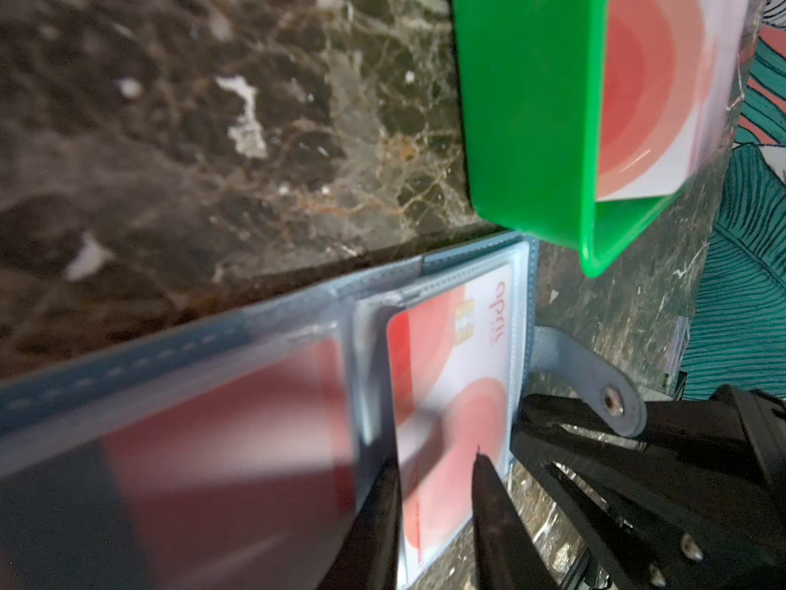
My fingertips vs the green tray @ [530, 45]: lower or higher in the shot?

lower

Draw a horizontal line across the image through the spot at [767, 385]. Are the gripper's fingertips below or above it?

below

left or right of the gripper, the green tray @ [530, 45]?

right

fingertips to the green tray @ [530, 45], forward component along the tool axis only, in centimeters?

1.6 cm

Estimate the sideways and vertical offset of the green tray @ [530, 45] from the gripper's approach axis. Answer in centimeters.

1.9 cm right and 9.8 cm up

